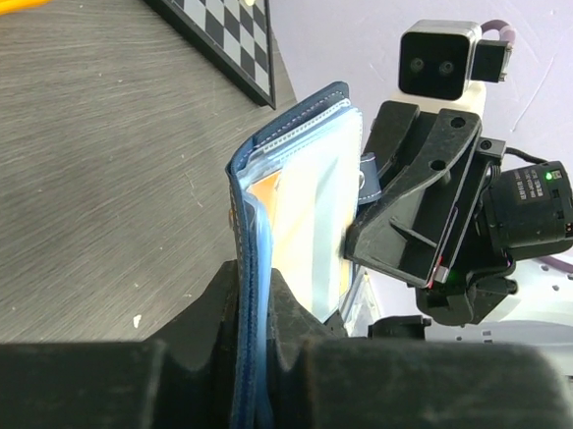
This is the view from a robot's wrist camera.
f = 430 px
Which is at a greater distance from the camera, the spot at (92, 220) or the spot at (105, 389)?
spot at (92, 220)
Quick one: depth of the spot at (208, 29)? (Unit: cm)
47.4
In this picture, how far from the camera is the spot at (130, 215)? (Unit: cm)
33.6
Find the distance between the spot at (272, 60) and the spot at (544, 55). (Unit: cm)
39.7
Is the spot at (395, 159) further away from the camera than the spot at (544, 55)?
No
Can you measure the spot at (130, 215) to the spot at (208, 29)? (Unit: cm)
25.3
